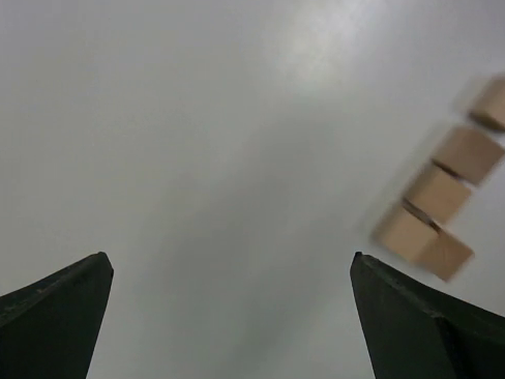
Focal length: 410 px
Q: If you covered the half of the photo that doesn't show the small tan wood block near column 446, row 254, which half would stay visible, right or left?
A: Right.
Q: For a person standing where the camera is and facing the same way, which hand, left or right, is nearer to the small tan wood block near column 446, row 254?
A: Right.
